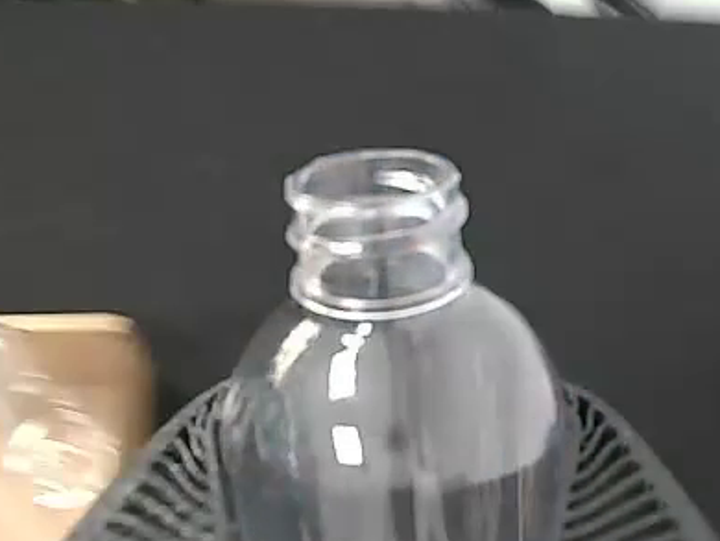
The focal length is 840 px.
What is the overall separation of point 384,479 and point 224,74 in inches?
14.75

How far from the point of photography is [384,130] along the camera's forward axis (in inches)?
16.85

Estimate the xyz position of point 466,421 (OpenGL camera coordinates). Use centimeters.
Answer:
(1.3, -1.9, -10.6)

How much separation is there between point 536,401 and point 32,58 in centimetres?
42.1

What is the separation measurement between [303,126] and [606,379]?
196 millimetres

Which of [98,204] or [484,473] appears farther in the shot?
[98,204]

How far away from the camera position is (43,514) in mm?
345

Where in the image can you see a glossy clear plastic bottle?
[383,455]

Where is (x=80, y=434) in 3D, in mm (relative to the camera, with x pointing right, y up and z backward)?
(-114, -67, -356)

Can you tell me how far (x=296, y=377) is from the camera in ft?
0.36

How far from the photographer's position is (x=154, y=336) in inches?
14.99

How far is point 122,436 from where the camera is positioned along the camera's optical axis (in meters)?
0.34

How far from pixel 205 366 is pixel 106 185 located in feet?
0.36

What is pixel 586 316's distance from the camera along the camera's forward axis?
14.79 inches

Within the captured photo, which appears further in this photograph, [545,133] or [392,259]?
[545,133]

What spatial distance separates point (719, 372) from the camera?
35.9 centimetres

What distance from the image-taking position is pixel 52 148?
432mm

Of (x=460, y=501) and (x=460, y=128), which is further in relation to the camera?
(x=460, y=128)
